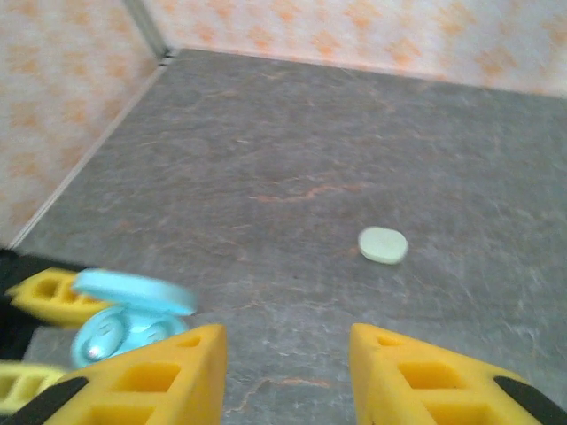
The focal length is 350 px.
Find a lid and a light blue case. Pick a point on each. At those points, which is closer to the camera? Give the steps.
Lid: pixel (156, 296), depth ~ 15.7 cm
Light blue case: pixel (140, 319), depth ~ 18.2 cm
Compare the depths: 15.7 < 18.2
Closer to the camera: lid
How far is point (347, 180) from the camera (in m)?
0.522
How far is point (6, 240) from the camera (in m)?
0.661
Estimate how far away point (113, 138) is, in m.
0.688
